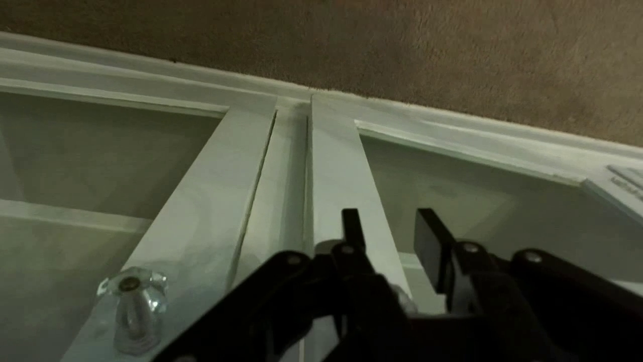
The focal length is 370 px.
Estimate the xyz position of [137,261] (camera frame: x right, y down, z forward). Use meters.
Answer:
(-0.107, 0.044, 0.211)

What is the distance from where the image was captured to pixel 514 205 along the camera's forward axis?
25.00 inches

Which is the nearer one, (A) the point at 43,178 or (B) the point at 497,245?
(A) the point at 43,178

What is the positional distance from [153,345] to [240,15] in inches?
21.42

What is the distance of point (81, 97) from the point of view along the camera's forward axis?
467 millimetres

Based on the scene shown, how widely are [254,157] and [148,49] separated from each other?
37.9 centimetres

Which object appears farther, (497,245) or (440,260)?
(497,245)

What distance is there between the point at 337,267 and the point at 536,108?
2.302 ft

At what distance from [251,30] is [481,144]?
40.3cm

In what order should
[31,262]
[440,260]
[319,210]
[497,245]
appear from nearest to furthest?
[440,260] → [319,210] → [31,262] → [497,245]

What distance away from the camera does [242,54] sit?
61.2cm

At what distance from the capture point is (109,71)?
1.775 ft

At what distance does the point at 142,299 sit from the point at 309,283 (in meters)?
0.083

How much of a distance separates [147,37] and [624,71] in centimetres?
82.1

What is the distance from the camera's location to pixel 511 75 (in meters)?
0.648

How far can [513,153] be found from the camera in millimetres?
576

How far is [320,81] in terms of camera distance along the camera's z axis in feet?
2.092

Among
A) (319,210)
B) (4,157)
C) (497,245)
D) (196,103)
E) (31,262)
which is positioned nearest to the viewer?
(319,210)

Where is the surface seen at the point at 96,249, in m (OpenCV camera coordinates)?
(-0.191, 0.055, 0.310)

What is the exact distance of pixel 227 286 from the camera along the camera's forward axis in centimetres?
21.5

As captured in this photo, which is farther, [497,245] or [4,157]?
[497,245]

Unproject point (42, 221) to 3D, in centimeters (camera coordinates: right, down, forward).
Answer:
(-23.0, 3.1, 30.1)

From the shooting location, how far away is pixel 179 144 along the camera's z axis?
533 millimetres
